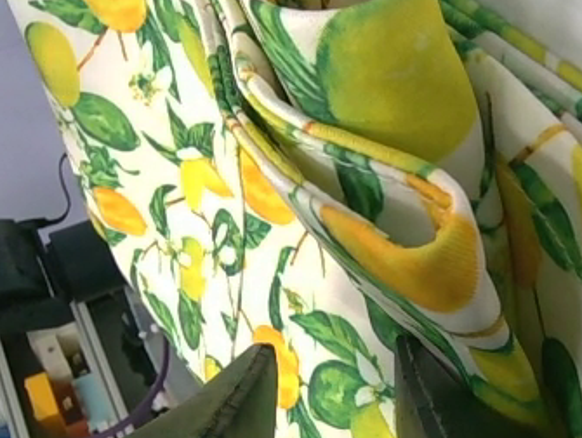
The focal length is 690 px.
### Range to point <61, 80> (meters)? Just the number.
0.220

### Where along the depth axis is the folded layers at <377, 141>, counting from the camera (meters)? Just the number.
0.098

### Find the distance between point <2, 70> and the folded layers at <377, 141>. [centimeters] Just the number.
75.1

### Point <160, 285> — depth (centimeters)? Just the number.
25.9

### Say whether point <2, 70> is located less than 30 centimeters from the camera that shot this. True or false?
False

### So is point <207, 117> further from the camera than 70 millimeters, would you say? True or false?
True

